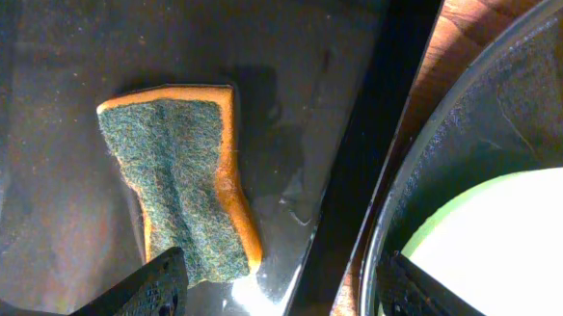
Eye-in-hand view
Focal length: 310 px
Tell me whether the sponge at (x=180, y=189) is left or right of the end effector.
Left.
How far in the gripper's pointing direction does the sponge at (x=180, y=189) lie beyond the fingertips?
1.6 in.
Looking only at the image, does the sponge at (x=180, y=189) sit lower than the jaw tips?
No.
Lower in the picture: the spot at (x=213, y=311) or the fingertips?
The spot at (x=213, y=311).
